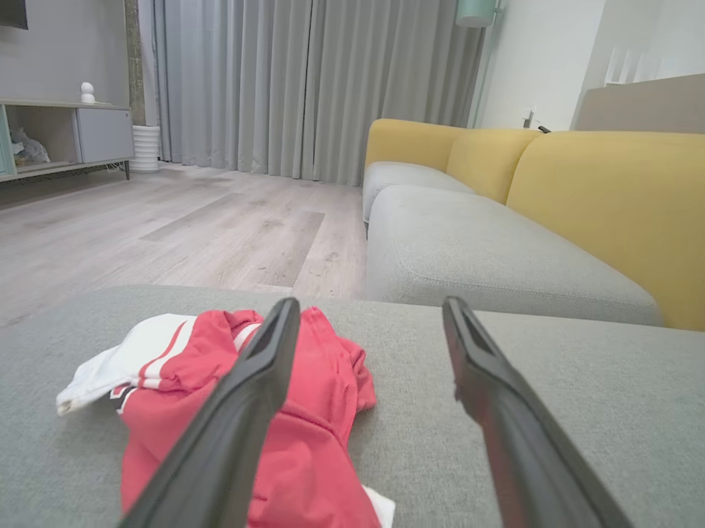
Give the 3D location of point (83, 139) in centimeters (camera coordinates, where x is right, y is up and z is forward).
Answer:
(-155.2, 71.9, 212.5)

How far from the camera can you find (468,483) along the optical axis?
0.20 metres

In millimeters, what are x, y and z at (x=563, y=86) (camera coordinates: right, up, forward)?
(1073, 904, 1789)

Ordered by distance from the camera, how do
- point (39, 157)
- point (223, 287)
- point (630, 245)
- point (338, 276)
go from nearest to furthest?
point (630, 245)
point (223, 287)
point (338, 276)
point (39, 157)

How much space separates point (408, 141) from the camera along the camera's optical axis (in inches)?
110.17

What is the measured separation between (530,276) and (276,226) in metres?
1.53

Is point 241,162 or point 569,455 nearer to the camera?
point 569,455

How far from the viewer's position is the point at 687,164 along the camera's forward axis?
2.386ft

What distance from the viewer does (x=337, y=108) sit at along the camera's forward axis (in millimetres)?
3414

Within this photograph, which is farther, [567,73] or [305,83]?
[305,83]

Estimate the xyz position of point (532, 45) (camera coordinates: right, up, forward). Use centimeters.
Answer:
(112.9, 137.1, 221.8)

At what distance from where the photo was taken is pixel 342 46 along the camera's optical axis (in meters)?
3.25

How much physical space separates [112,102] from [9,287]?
88.54 inches

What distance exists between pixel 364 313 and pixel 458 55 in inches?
140.87

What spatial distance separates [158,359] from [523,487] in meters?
0.23

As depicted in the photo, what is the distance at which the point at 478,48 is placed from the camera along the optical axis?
323.4 centimetres

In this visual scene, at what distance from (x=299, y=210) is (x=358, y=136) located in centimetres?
148.1

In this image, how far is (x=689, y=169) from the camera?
2.359 feet

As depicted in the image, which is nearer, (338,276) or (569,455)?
(569,455)

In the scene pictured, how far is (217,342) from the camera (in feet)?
0.86

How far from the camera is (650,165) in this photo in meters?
0.83

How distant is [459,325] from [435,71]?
3.74m

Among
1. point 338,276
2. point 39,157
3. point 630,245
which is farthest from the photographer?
point 39,157
